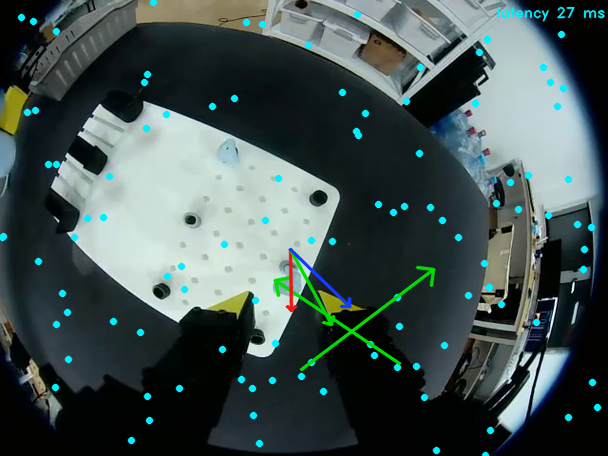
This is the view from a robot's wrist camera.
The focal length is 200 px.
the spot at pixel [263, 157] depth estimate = 6.4 inches
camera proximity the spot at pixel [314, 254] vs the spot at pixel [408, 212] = The spot at pixel [314, 254]
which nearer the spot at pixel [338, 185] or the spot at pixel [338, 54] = The spot at pixel [338, 185]
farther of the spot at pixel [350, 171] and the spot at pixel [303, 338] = The spot at pixel [350, 171]
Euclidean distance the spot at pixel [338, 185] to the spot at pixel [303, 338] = 5.6 inches
